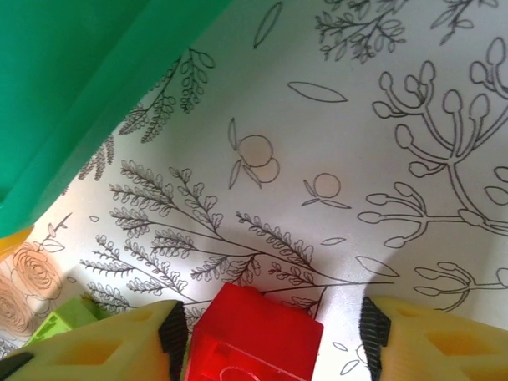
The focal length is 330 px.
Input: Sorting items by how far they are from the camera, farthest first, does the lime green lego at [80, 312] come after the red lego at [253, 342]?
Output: No.
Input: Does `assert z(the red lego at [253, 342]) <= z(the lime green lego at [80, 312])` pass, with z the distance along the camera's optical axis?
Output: Yes.
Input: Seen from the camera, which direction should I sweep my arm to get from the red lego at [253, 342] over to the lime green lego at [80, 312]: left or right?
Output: Left.
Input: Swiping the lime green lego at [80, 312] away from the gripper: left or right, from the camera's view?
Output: Left.
